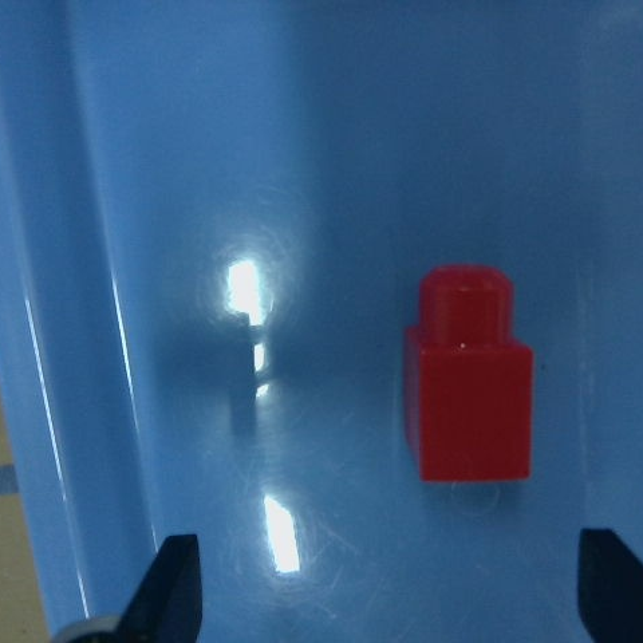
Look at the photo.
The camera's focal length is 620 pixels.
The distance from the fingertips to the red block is 50 mm.
